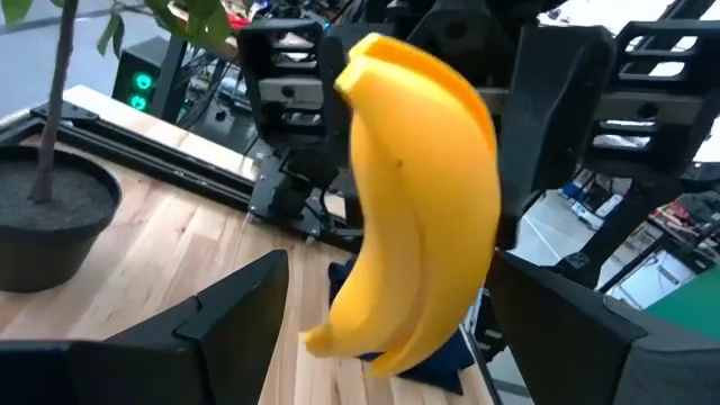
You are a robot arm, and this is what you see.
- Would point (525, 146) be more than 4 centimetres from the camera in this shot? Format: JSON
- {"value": true}
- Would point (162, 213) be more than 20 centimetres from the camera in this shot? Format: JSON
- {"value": true}
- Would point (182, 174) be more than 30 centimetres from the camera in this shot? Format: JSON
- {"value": true}
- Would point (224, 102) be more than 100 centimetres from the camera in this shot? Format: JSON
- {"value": true}
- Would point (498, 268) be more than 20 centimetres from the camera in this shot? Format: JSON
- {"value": false}
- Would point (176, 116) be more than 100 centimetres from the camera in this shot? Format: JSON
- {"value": true}
